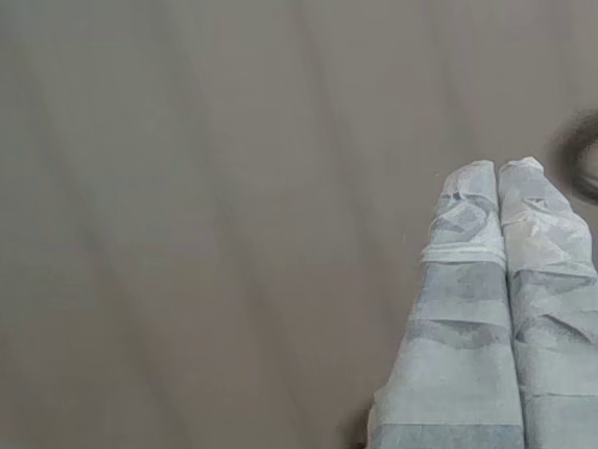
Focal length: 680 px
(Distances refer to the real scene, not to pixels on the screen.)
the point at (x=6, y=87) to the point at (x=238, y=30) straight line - 12.2 cm.
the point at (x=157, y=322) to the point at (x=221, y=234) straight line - 6.7 cm.
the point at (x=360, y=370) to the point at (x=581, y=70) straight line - 23.8 cm.
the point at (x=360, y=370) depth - 44.7 cm.
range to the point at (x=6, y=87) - 39.0 cm.
